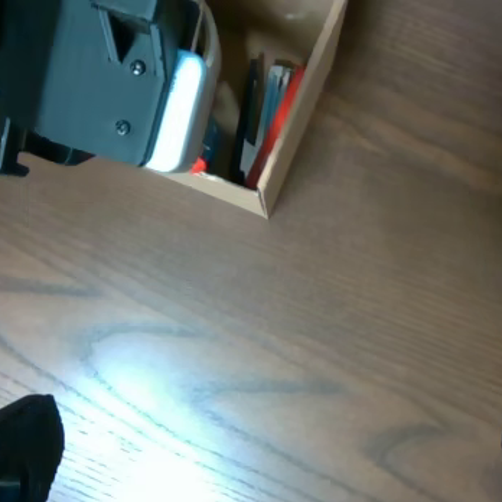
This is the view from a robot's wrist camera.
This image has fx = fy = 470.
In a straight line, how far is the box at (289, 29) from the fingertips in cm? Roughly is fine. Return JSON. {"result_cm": 32}
